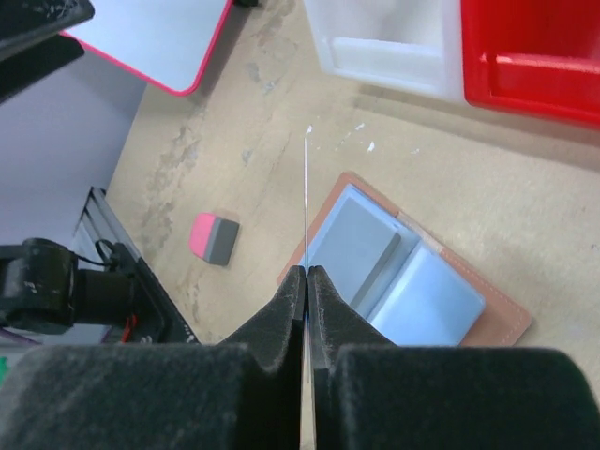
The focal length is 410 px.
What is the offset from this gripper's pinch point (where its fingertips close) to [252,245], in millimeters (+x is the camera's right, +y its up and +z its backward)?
(-45, 0, -217)

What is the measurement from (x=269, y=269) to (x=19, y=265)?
25.2 centimetres

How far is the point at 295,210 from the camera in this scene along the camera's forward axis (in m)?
0.334

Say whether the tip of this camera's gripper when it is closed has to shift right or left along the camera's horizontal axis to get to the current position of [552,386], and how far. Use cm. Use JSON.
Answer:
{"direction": "right", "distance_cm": 1.8}

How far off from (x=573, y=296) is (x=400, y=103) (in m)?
0.162

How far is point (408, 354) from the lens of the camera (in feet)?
0.111

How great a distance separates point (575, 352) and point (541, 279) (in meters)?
0.036

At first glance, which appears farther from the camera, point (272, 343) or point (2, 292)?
point (2, 292)

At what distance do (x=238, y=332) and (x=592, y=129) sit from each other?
200 millimetres

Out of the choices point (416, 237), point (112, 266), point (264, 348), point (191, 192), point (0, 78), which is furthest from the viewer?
point (112, 266)

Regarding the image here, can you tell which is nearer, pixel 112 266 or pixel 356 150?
pixel 356 150

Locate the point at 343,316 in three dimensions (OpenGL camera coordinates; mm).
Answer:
(10, -21, -95)

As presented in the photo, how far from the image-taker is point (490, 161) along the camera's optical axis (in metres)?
0.226

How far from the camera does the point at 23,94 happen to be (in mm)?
604

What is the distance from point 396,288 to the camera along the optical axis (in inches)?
9.61

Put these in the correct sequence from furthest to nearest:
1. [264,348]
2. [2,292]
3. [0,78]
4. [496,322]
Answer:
[2,292], [0,78], [496,322], [264,348]

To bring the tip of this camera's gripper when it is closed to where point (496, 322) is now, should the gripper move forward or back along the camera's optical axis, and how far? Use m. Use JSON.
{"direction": "forward", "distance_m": 0.057}

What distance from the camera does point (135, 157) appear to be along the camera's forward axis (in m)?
0.610

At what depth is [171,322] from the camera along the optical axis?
1.414ft

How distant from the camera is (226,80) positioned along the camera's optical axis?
46.2cm

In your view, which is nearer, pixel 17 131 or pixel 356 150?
pixel 356 150

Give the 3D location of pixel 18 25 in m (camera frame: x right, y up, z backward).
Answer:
(-0.139, 0.099, -0.205)

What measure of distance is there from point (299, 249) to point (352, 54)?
146mm

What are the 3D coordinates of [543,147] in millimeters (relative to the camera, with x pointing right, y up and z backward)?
(127, 40, -208)

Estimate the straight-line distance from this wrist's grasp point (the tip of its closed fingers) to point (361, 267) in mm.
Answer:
119

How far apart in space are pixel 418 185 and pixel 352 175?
0.056 m

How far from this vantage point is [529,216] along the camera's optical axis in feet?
0.675
